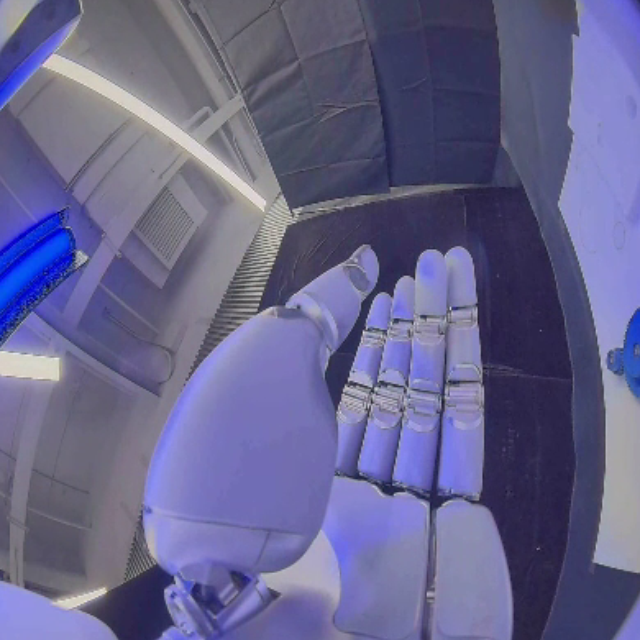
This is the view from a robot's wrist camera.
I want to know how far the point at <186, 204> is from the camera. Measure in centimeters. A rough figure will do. 170 cm
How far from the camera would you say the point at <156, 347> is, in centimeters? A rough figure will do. 156 cm
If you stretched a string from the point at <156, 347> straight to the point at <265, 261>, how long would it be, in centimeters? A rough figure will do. 114 cm
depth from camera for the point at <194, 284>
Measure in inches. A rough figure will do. 70 in
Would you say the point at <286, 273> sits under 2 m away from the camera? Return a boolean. true
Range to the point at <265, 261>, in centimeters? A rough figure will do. 136 cm
